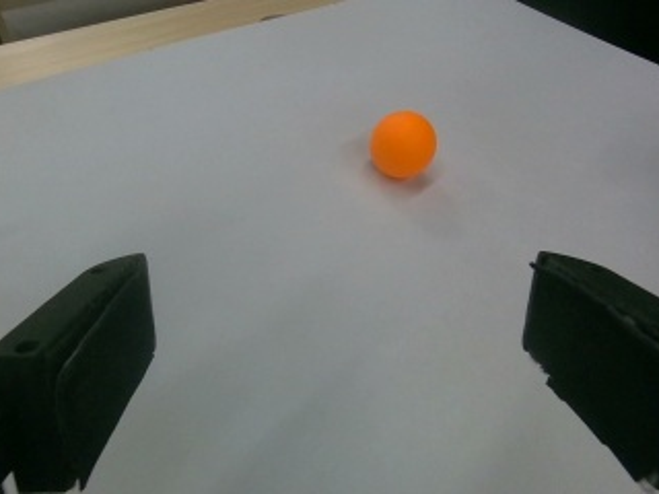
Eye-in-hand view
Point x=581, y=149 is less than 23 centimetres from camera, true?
No
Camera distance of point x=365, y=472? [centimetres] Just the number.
17
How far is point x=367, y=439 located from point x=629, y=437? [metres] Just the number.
0.13
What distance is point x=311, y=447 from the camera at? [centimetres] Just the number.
18
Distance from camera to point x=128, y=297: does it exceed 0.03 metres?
Yes
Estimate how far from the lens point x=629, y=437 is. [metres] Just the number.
0.06
